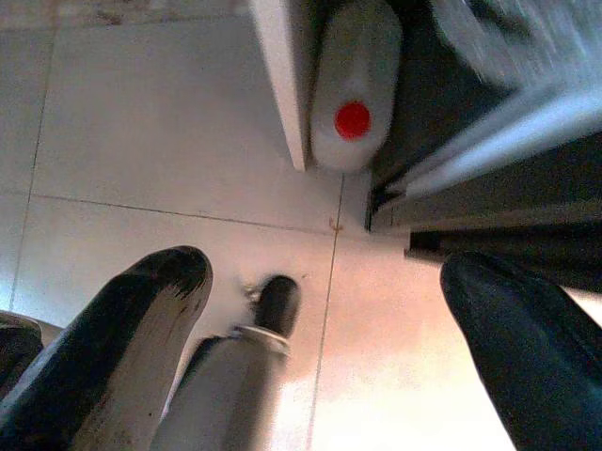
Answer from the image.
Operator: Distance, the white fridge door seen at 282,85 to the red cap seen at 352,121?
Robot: 17.1 centimeters
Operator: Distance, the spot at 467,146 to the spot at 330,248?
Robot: 44.5 centimeters
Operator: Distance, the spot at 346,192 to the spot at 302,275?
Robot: 16.4 centimeters
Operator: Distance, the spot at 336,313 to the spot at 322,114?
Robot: 34.6 centimeters
